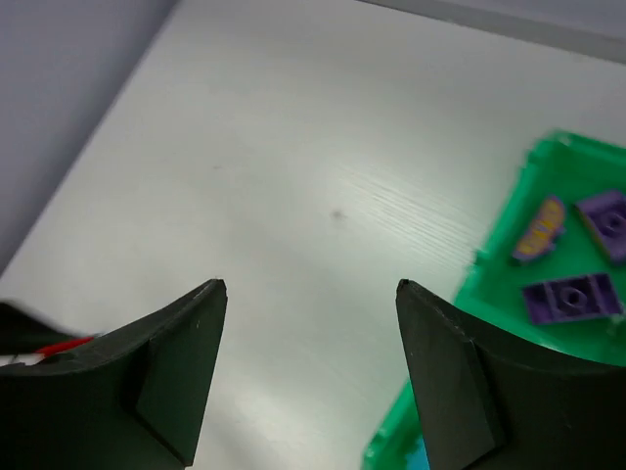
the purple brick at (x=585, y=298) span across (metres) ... 0.031
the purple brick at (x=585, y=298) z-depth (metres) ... 0.279
